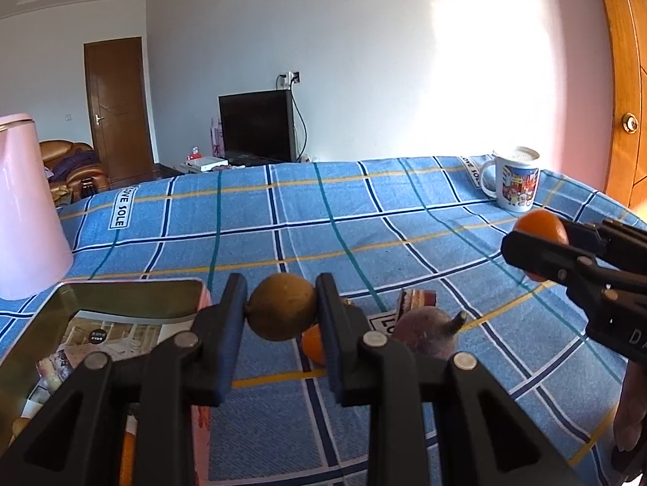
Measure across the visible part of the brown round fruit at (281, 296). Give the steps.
True span ~ 2.6 cm
Edges: (281, 272), (281, 341)
Span in the image = 341 - 272 = 69 px
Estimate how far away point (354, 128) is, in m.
1.516
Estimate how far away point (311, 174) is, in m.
0.476
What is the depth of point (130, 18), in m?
3.382
